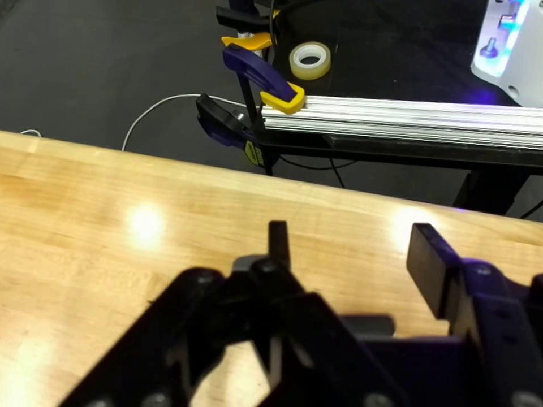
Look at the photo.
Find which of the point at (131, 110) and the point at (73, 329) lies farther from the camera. The point at (131, 110)
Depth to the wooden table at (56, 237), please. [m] 0.336 m
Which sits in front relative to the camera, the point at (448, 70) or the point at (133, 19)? The point at (448, 70)
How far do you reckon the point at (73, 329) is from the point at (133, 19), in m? 2.044 m
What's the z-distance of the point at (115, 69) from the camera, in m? 1.854 m
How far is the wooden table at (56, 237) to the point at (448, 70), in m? 0.393 m
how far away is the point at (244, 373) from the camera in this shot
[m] 0.264 m
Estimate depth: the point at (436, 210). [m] 0.294 m
